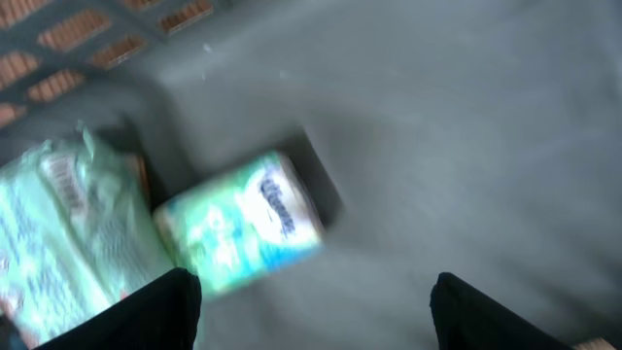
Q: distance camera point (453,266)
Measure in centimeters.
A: About 17.5cm
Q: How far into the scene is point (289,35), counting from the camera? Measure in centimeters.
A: About 16.6cm
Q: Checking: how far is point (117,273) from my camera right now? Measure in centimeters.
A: About 14.1cm
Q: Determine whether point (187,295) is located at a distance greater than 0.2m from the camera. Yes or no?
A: No
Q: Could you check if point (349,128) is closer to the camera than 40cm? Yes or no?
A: Yes
